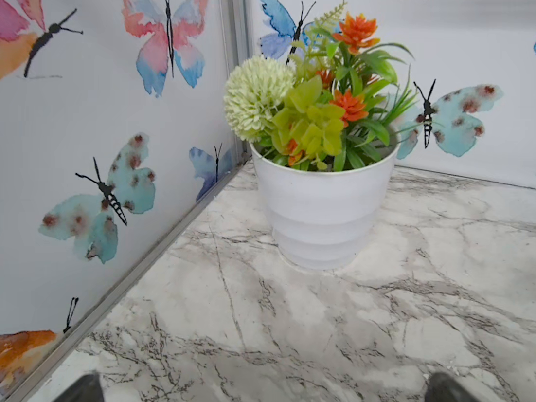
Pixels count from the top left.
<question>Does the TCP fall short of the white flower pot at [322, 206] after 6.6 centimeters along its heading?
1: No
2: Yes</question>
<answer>2</answer>
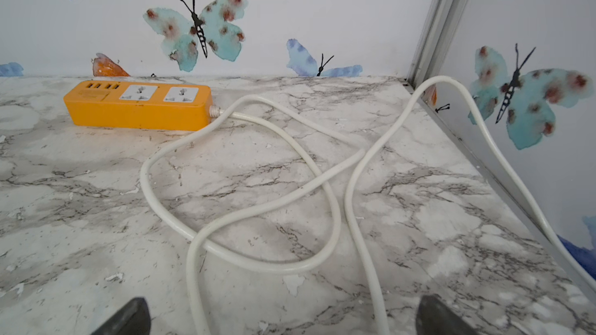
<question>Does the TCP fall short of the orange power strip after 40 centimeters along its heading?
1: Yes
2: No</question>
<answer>2</answer>
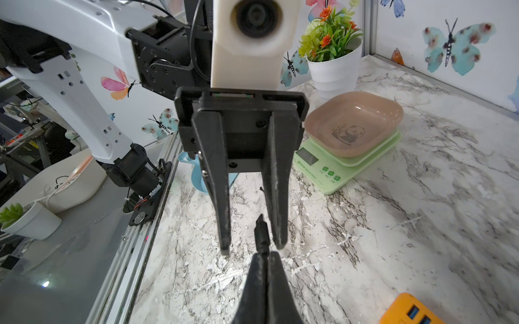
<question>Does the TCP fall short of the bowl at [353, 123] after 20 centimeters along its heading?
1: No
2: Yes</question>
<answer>2</answer>
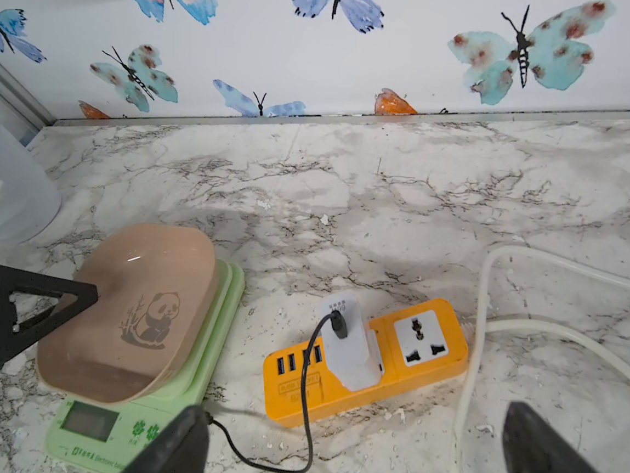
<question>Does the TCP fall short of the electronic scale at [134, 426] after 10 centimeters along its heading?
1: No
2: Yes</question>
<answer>2</answer>
